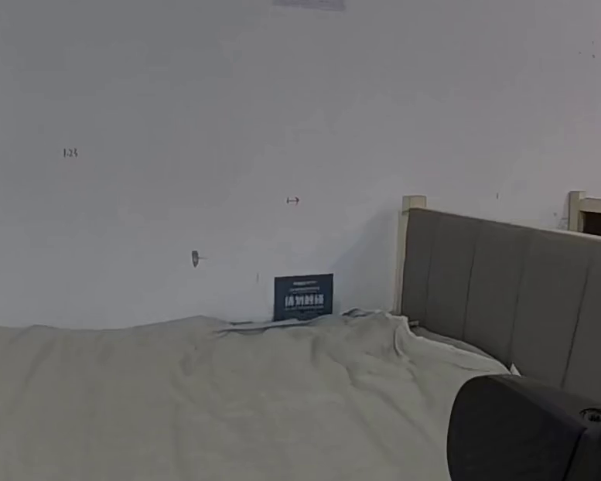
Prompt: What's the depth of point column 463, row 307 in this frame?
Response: About 95.7 centimeters.

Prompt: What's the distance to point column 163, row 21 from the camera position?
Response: About 103.7 centimeters.

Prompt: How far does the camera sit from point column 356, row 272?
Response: About 132.0 centimeters.

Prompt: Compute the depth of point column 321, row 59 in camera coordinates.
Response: About 118.8 centimeters.

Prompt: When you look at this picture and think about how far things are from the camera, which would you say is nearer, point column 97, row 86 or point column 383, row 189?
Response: Point column 97, row 86.

